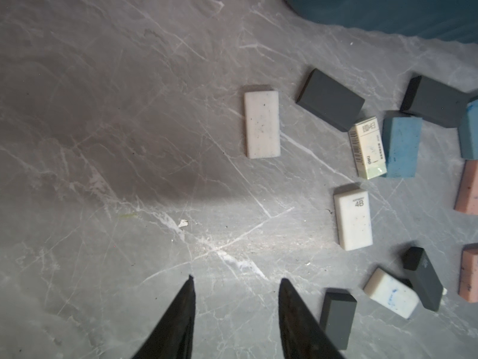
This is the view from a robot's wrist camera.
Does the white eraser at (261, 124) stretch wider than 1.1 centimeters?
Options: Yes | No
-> Yes
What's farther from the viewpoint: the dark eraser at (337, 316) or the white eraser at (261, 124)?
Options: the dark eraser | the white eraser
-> the dark eraser
